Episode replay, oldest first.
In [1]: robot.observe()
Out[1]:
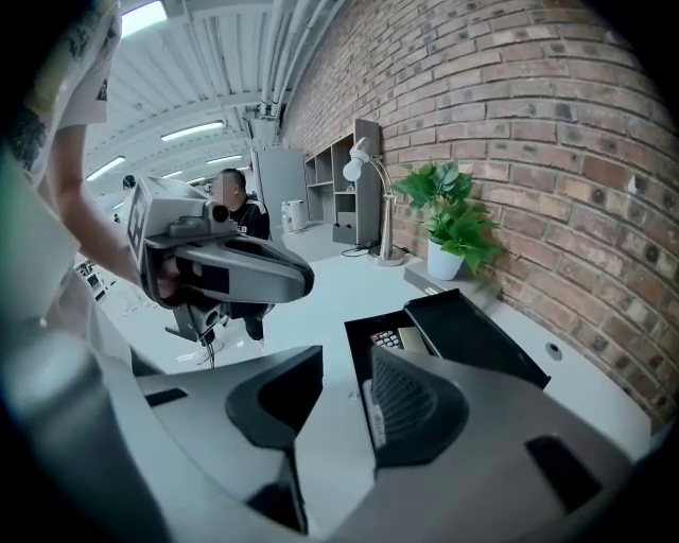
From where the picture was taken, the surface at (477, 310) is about 0.247 metres away.
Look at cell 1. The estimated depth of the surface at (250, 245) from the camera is 0.142 metres.
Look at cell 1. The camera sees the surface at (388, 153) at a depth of 0.604 metres.
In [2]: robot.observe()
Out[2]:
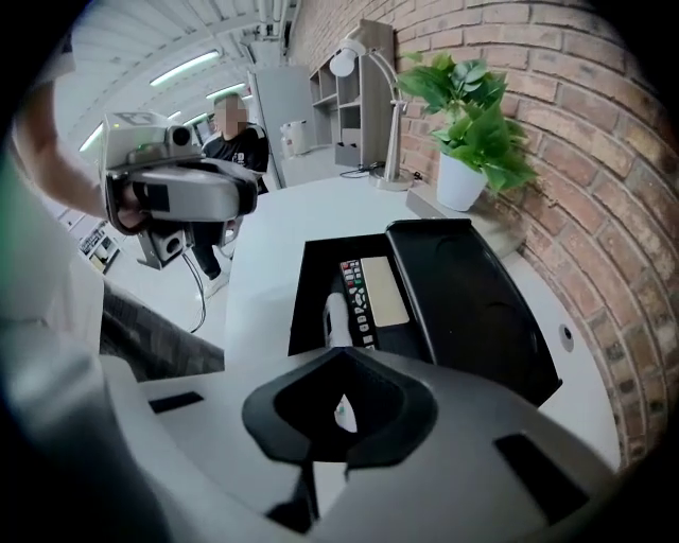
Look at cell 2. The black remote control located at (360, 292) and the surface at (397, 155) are 0.444 metres apart.
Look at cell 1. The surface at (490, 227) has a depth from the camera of 0.307 metres.
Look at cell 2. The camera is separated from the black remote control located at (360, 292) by 0.200 metres.
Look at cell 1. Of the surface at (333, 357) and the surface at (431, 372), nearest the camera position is the surface at (431, 372).
